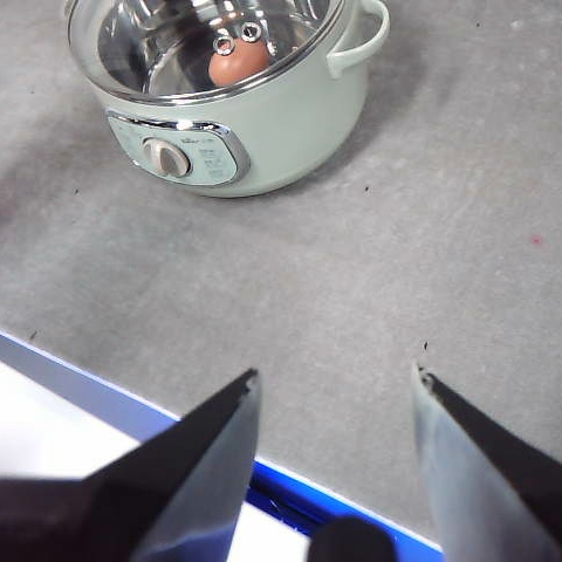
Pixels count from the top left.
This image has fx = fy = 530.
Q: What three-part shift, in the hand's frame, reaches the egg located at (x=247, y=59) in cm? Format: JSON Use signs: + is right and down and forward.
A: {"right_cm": -8.7, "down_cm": -8.4, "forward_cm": 41.4}
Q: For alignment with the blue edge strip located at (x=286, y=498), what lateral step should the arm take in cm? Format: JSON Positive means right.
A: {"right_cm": -4.4}
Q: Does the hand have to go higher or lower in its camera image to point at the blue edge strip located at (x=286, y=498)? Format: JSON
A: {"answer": "down"}
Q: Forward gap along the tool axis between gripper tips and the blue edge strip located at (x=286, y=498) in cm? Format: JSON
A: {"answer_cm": 20.4}
